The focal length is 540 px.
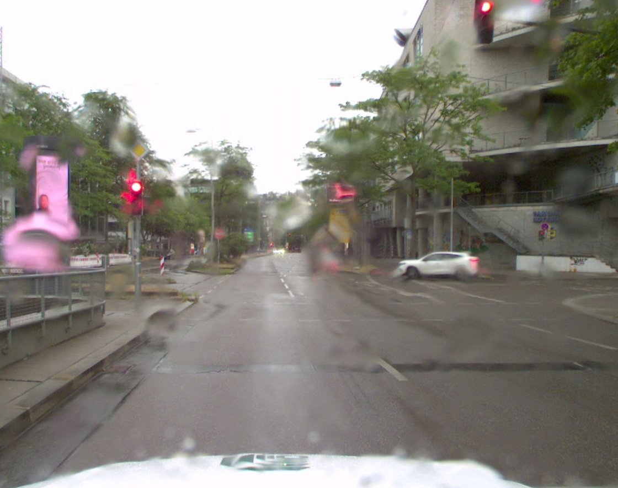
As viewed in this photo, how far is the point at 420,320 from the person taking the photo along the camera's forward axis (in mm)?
12269

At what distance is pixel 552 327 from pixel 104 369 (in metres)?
8.86

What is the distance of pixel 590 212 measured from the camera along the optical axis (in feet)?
128

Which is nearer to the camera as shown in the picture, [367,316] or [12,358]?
[12,358]

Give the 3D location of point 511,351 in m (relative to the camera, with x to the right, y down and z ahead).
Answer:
(3.01, 1.62, 8.43)

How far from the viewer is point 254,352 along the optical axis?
8.19 meters

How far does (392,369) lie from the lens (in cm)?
707

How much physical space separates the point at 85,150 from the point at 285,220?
2350cm

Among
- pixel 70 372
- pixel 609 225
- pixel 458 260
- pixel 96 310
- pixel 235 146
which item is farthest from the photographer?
pixel 235 146

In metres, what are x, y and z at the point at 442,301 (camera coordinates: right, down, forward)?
(4.01, 1.78, 16.99)

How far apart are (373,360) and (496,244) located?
3798cm

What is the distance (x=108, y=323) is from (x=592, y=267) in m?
34.7

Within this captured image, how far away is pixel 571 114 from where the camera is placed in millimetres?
15809

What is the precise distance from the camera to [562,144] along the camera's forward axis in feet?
127

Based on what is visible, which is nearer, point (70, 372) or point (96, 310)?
point (70, 372)

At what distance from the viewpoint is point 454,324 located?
1168 cm

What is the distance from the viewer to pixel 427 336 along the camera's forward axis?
9950 mm

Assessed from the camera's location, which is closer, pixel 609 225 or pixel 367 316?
pixel 367 316

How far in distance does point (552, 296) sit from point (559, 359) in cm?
1247

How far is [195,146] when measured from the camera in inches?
1835

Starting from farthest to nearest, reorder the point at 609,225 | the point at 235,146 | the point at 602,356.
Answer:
the point at 235,146, the point at 609,225, the point at 602,356

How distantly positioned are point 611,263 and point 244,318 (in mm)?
31518

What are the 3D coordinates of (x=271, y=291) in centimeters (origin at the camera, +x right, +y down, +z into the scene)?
(-156, 182, 2059)
